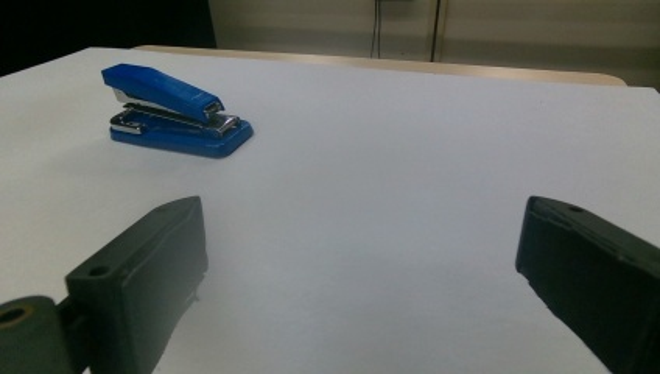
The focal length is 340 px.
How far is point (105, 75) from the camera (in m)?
0.289
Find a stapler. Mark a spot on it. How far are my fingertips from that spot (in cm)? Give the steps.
Where the fingertips would meet: pixel (356, 206), depth ≈ 11.2 cm
Stapler: pixel (170, 120), depth ≈ 28.9 cm
Ahead = object depth - fingertip depth = 28.9 - 11.2 = 17.7 cm
Right of the fingertips ≈ -14.5 cm
Down from the fingertips ≈ -6.3 cm
Straight-line distance = √(ahead² + right² + down²) = √(17.7² + (-14.5)² + (-6.3)²) = 23.7 cm
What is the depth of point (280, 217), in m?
0.211
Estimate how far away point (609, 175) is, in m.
0.219
